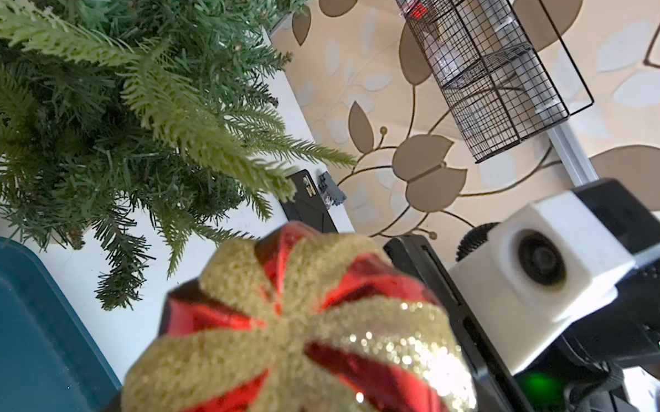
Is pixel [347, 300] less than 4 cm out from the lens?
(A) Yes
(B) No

(B) No

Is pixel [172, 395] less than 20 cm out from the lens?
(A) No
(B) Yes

(B) Yes

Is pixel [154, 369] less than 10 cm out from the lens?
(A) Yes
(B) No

(A) Yes

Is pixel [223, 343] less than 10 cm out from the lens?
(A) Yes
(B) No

(A) Yes

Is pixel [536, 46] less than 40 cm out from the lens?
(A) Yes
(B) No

(B) No

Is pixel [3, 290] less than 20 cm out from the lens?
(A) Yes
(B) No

(B) No

